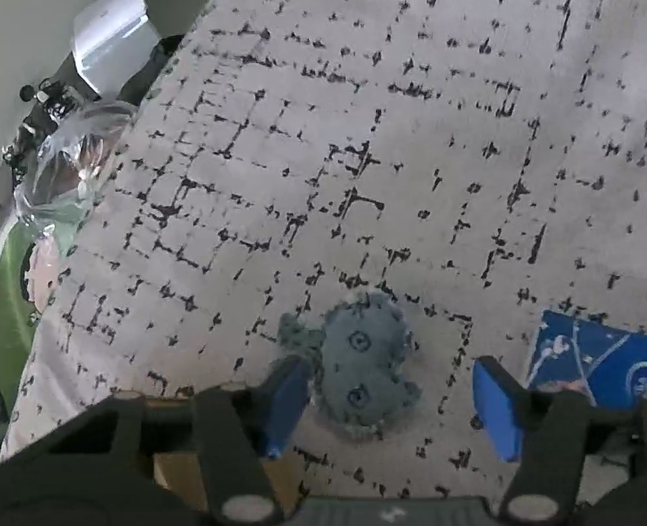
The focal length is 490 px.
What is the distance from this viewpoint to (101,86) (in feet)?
3.198

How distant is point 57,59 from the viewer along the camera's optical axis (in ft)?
3.422

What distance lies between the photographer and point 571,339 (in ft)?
0.590

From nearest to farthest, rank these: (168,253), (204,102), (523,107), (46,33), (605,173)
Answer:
(605,173) → (523,107) → (168,253) → (204,102) → (46,33)

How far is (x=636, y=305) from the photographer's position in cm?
19.0

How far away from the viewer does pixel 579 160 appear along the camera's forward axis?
8.55 inches

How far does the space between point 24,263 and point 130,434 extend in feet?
3.585

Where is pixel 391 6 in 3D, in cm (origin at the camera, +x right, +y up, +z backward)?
(3.9, 16.2, -27.4)

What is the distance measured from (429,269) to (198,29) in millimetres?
243

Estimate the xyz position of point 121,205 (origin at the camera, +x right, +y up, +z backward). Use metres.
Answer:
(-0.129, 0.035, -0.288)

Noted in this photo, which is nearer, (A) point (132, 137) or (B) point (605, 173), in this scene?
(B) point (605, 173)

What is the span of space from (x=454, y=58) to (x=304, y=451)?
22.6 cm

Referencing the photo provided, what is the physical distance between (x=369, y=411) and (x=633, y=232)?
0.152 m

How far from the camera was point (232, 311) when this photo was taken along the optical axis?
252 millimetres

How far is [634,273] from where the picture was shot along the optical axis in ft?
0.637

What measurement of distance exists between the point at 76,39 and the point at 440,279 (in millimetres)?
1117

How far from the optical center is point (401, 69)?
26.1cm

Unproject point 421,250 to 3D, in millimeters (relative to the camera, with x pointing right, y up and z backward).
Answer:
(47, 6, -232)

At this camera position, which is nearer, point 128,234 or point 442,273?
point 442,273

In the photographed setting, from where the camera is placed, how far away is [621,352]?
0.558ft

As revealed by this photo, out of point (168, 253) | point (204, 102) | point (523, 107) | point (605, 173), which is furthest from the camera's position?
point (204, 102)

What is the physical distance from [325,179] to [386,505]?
211 mm

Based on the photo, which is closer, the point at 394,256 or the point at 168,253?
the point at 394,256
